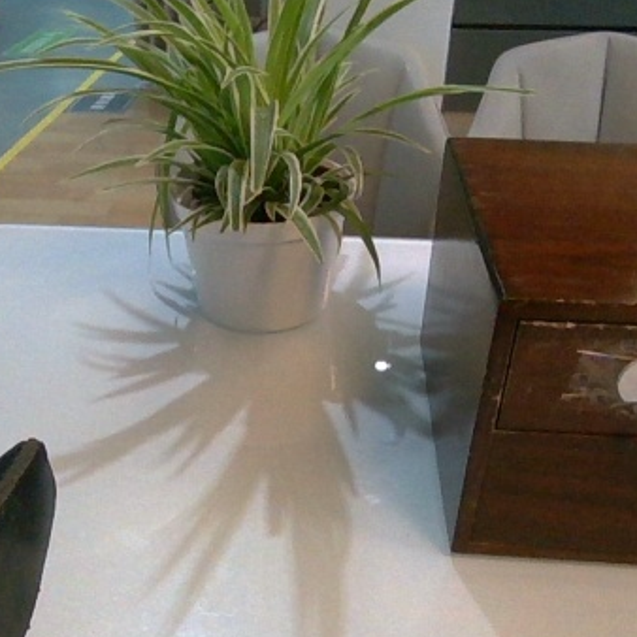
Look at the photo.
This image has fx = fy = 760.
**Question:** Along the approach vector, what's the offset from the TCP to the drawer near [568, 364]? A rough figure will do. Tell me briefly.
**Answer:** About 26 centimetres, forward only.

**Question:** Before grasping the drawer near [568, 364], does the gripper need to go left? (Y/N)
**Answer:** N

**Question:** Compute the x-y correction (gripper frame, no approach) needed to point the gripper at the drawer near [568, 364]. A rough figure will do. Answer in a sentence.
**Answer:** Move 15 centimetres right and 16 centimetres down.

